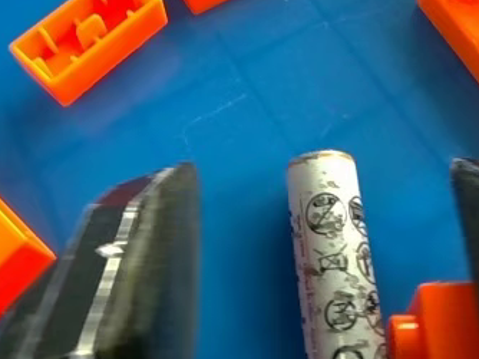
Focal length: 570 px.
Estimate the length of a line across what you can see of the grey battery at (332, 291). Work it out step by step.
Physical span ≈ 1.3 cm
Opposite edges: (300, 296), (375, 286)
Span in pixels = √((375 − 300)² + (296 − 286)²) = 76 px
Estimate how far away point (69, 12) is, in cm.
12.6
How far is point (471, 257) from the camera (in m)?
0.10
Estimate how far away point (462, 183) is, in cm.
10.2
